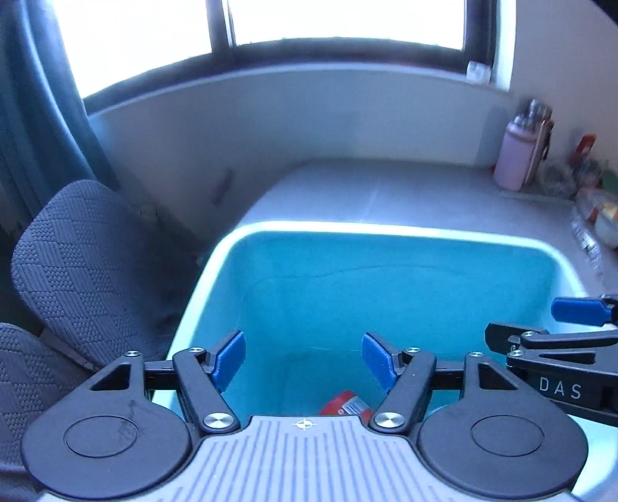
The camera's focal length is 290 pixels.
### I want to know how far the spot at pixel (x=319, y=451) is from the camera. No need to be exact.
Approx. 5 cm

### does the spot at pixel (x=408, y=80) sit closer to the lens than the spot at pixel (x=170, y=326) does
Yes

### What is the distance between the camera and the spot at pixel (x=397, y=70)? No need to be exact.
Approx. 52 cm

